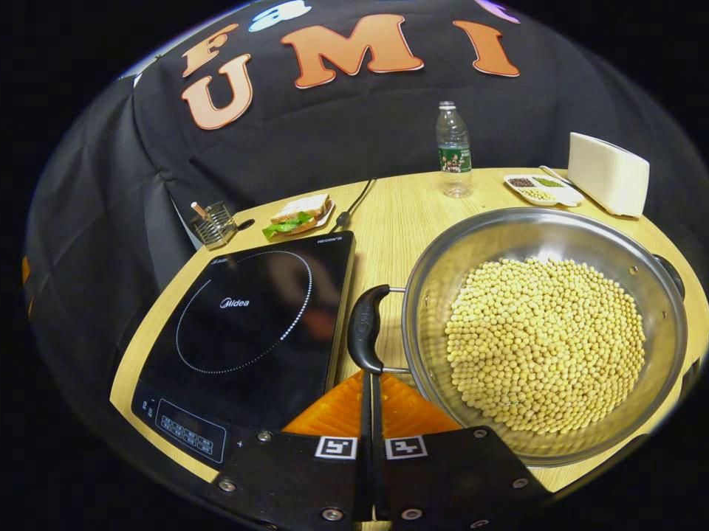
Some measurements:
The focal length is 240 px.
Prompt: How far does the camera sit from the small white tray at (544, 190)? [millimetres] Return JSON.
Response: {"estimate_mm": 319}

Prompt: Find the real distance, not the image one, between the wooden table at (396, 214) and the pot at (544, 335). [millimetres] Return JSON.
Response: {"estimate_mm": 321}

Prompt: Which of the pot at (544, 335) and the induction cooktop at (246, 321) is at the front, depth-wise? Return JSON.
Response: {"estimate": "pot"}

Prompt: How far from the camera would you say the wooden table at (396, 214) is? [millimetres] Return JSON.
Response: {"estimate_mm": 401}

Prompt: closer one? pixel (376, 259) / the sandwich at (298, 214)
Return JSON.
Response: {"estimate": "pixel (376, 259)"}

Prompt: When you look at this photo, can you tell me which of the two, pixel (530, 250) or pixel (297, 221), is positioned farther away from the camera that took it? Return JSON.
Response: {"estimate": "pixel (297, 221)"}

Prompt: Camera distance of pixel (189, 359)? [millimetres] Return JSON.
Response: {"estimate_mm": 176}

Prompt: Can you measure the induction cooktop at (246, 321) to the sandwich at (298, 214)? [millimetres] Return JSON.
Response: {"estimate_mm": 240}

